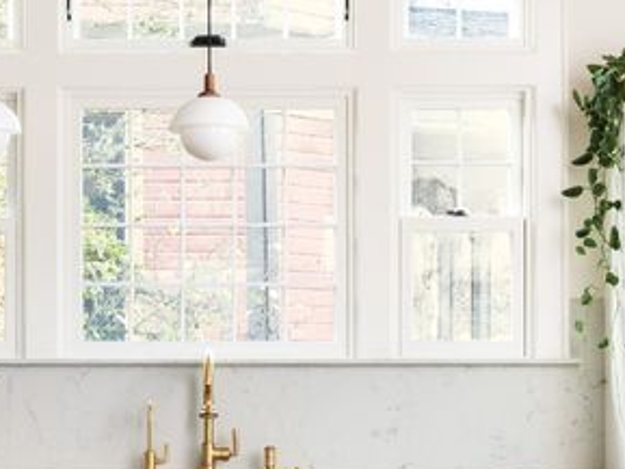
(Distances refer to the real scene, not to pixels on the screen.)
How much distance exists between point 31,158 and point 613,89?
89.3 inches

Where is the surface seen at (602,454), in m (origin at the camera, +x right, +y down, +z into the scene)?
(1.12, 0.85, 8.30)

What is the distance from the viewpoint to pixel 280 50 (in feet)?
27.3

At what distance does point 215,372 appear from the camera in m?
8.25

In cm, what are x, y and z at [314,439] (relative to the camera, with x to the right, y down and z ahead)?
(1, 80, 827)

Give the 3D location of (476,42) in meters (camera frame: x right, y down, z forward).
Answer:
(0.65, -0.76, 8.33)

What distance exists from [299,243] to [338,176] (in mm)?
308

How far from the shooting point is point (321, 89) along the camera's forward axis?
8.31 meters

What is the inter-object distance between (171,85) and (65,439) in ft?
4.75

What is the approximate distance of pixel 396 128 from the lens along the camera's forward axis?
27.2 ft

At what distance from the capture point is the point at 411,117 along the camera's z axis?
8.38 meters

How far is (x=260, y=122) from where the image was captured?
8.36 meters

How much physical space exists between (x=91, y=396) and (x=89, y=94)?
1186 millimetres

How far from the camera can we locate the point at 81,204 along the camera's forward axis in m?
8.32

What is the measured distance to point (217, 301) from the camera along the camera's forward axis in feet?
27.5

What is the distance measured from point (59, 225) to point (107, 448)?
0.89 meters

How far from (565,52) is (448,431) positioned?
5.06 feet

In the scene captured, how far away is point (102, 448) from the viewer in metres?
8.23
